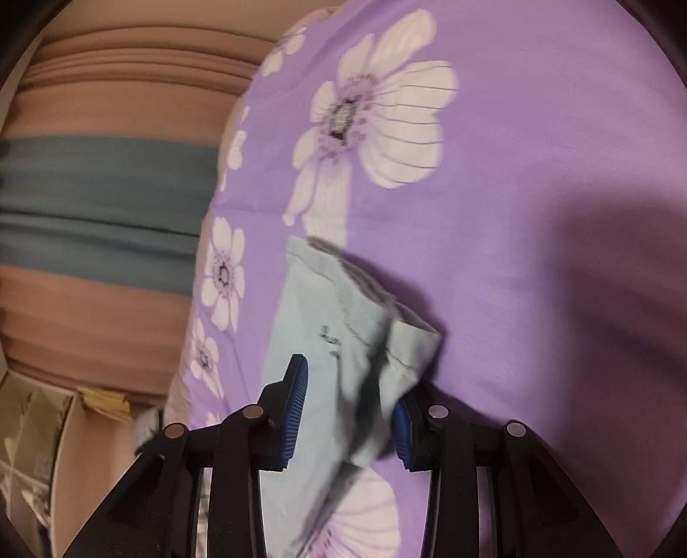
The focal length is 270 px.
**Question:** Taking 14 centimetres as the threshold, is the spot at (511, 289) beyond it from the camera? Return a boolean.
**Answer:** False

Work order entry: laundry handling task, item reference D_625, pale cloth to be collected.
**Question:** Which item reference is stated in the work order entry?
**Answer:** The item reference stated in the work order entry is D_625.

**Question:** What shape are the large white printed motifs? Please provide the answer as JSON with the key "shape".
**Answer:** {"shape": "flower"}

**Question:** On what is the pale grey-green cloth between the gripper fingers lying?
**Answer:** The pale grey-green cloth is lying on a purple fabric.

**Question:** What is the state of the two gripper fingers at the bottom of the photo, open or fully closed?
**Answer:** Open

